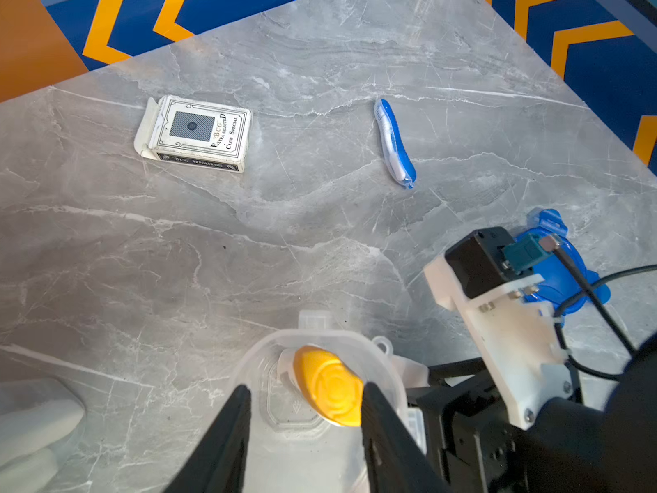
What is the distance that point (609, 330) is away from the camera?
0.997ft

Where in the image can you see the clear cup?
(386,364)

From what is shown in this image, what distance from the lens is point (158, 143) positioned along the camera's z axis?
25.8 cm

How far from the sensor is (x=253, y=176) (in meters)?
0.287

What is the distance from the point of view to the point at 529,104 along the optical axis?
0.383 metres

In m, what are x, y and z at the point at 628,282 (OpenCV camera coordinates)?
(0.321, 0.036, 0.325)

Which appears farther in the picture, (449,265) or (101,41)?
(101,41)

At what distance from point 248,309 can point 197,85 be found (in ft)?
0.825

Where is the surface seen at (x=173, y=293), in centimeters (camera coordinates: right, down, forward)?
(-14.1, 4.0, 24.0)

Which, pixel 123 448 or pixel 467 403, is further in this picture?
pixel 123 448

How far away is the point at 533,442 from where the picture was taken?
0.138 m

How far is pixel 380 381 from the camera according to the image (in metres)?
0.165

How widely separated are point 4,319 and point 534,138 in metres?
0.581

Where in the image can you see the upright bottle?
(327,392)

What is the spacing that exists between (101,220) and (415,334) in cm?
31.4

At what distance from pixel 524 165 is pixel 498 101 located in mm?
91

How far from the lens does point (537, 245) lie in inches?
6.09

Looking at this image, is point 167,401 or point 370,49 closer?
point 167,401

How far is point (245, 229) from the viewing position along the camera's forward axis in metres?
0.268
